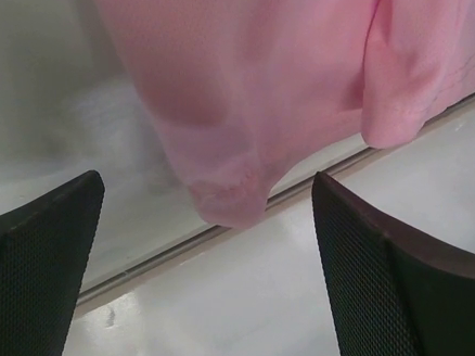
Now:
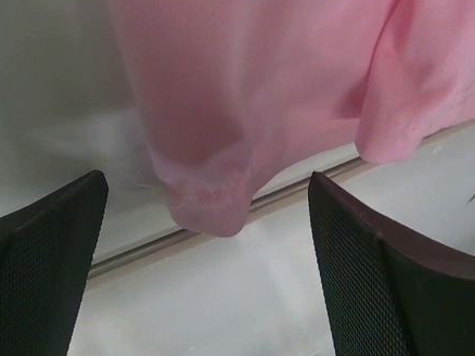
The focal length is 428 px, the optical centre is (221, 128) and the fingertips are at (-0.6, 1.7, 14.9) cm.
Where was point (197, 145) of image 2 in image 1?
[208, 148]
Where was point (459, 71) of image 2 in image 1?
[442, 55]
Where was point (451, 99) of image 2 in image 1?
[440, 81]
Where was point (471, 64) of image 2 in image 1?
[454, 46]
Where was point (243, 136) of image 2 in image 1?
[249, 134]
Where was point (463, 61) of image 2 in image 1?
[445, 45]
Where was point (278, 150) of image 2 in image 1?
[288, 145]
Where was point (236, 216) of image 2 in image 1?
[254, 209]
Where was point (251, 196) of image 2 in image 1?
[268, 190]
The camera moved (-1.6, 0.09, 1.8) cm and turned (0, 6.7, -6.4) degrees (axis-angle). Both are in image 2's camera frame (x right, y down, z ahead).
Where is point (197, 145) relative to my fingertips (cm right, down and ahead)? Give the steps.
Same point in image 1: (208, 148)
Lens distortion: small
Without the rotation = (208, 148) rotated by (0, -6.7, 6.4) degrees = (155, 144)
Parallax in x = 155 - 197 = -42 px
Pixels from centre = 155 - 221 = -66 px
Depth = (focal length · move right - pixels from centre · move ahead) / parallax = (428 · (-1.6) - (-66) · 1.8) / (-42) = (-684.8 - (-118.8)) / (-42) = -566 / (-42) = 13.5 cm
Right of the camera = (x - centre x) · depth / focal length = (197 - 221) · 13.5 / 428 = -0.8 cm
Down from the camera = (y - centre y) · depth / focal length = (145 - 128) · 13.5 / 428 = 0.5 cm
Offset = (right, down, depth) - fingertips = (-0.8, 0.5, 13.5) - (-0.6, 1.7, 14.9) = (-0.2, -1.2, -1.4) cm
If I closed now, would that point be between the fingertips? no
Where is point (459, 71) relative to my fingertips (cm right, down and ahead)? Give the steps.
Same point in image 1: (442, 55)
Lens distortion: small
Without the rotation = (442, 55) rotated by (0, -6.7, 6.4) degrees = (388, 80)
Parallax in x = 388 - 459 = -71 px
Pixels from centre = 388 - 221 = 167 px
Depth = (focal length · move right - pixels from centre · move ahead) / parallax = (428 · (-1.6) - 167 · 1.8) / (-71) = (-684.8 - 300.6) / (-71) = -985.4 / (-71) = 13.9 cm
Right of the camera = (x - centre x) · depth / focal length = (459 - 221) · 13.9 / 428 = 7.7 cm
Down from the camera = (y - centre y) · depth / focal length = (71 - 128) · 13.9 / 428 = -1.9 cm
Offset = (right, down, depth) - fingertips = (7.7, -1.9, 13.9) - (-0.6, 1.7, 14.9) = (8.3, -3.6, -1.0) cm
If I closed now, would that point be between the fingertips? no
